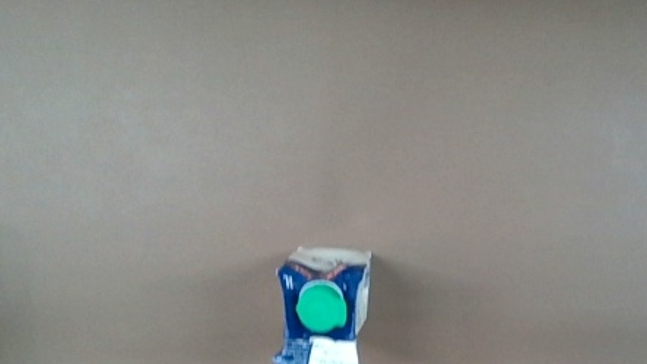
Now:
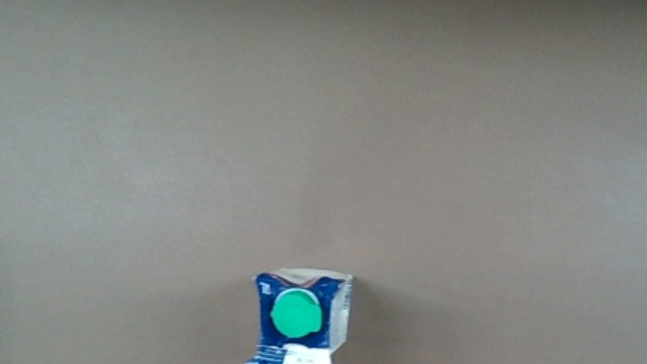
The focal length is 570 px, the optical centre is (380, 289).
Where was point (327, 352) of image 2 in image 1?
[353, 343]
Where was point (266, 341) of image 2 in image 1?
[291, 335]
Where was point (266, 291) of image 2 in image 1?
[289, 285]
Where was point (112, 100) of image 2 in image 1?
[117, 79]
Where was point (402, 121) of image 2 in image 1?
[419, 91]
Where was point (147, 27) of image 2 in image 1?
out of view
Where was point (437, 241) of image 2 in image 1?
[458, 216]
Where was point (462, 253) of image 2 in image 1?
[484, 227]
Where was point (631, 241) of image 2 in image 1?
out of view
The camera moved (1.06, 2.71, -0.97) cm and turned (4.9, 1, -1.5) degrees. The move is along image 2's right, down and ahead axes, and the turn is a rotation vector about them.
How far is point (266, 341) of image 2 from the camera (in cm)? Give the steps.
Same point in image 1: (291, 335)
Lens distortion: small
Without the rotation = (291, 335) rotated by (-4.9, -1, 1.5) degrees = (278, 382)
Shift in y = 382 - 341 = 41 px
Pixels from centre = 382 - 289 = 93 px
Depth = (focal length * move down - pixels from centre * move ahead) / shift = (570 * 2.71 - 93 * (-0.97)) / 41 = (1544.7 - (-90.21)) / 41 = 1634.91 / 41 = 39.9 cm
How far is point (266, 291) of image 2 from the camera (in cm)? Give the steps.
Same point in image 1: (289, 285)
Lens distortion: small
Without the rotation = (289, 285) rotated by (-4.9, -1, 1.5) degrees = (278, 331)
Shift in y = 331 - 291 = 40 px
Pixels from centre = 331 - 289 = 42 px
Depth = (focal length * move down - pixels from centre * move ahead) / shift = (570 * 2.71 - 42 * (-0.97)) / 40 = (1544.7 - (-40.74)) / 40 = 1585.44 / 40 = 39.6 cm
